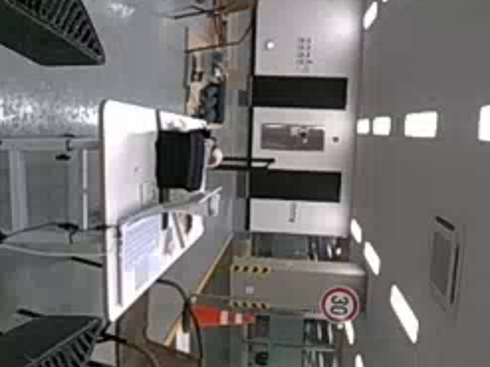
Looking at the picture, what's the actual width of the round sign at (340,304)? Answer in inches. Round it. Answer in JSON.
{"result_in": 17}
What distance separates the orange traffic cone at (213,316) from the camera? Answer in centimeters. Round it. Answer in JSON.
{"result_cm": 488}
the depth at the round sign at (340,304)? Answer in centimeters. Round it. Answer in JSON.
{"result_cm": 521}
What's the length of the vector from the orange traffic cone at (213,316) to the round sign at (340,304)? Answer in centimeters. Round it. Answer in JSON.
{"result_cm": 154}
